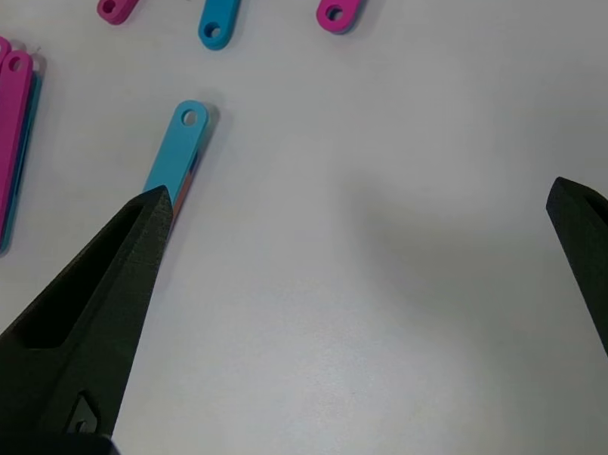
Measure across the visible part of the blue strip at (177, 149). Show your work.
Physical size ≈ 2.2 cm
Opposite edges: (161, 143), (197, 158)
Apparent size = sqrt((197 - 161)^2 + (158 - 143)^2) = 39 px
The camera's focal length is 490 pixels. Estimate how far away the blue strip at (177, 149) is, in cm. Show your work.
Depth = focal length * physical size / apparent size = 490 * 2.2 / 39 = 27.6 cm
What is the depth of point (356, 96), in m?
0.262
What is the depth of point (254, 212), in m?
0.264
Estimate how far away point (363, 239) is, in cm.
25.0
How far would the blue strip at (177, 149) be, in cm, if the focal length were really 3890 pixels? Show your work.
Depth = focal length * physical size / apparent size = 3890 * 2.2 / 39 = 219.4 cm
